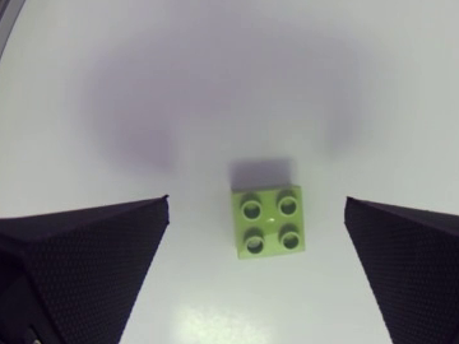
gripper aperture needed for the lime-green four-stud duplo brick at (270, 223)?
0.031 metres
